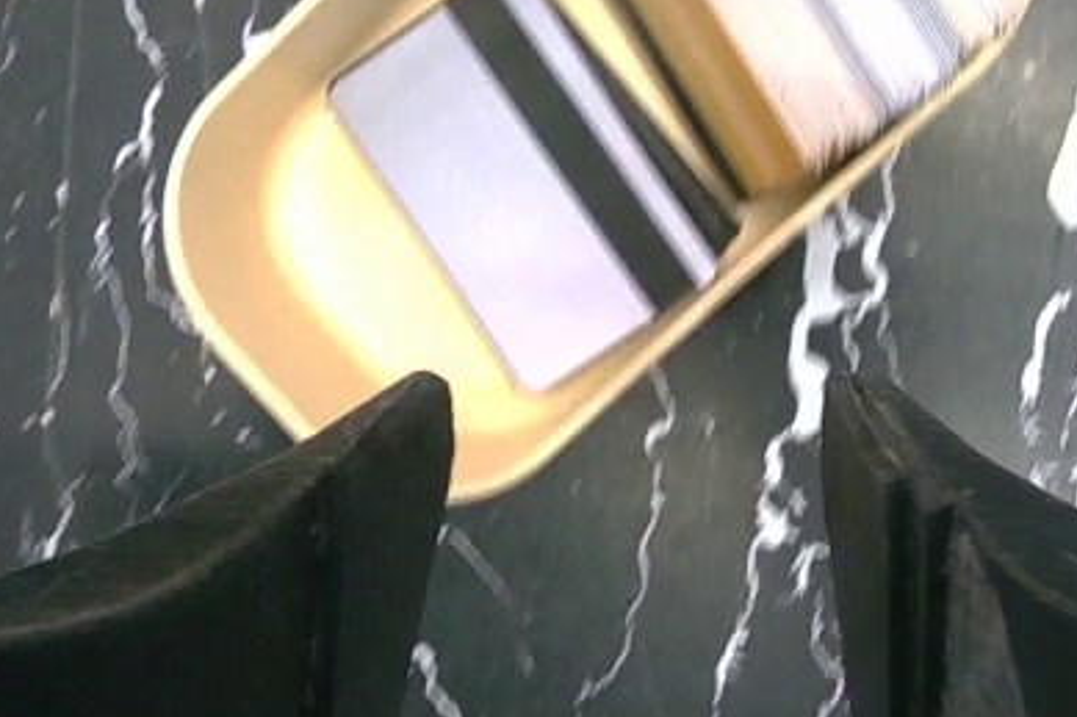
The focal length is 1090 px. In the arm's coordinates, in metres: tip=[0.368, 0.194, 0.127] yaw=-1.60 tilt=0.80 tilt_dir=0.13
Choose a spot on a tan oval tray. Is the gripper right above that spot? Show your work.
Tan oval tray: pixel (308, 278)
Spot straight below the gripper: (702, 314)
Gap right in the image: about -0.099 m
Gap up in the image: about 0.002 m
Image right, in the arm's axes = (cos(yaw), sin(yaw)) = (cos(-1.60), sin(-1.60)) = (-0.029, -1.000)
Image up, in the arm's axes = (-sin(yaw), cos(yaw)) = (1.000, -0.029)
Move = gap right * image right + gap up * image up = -0.099 * (-0.029, -1.000) + 0.002 * (1.000, -0.029) = (0.005, 0.099) m
Target = tip + move = (0.368, 0.194) + (0.005, 0.099) = (0.373, 0.293) m
Length of the move = sqrt(0.005^2 + 0.099^2) = 0.099 m
Lined up (within 0.02 m)? 0.099 >= 0.02, so no
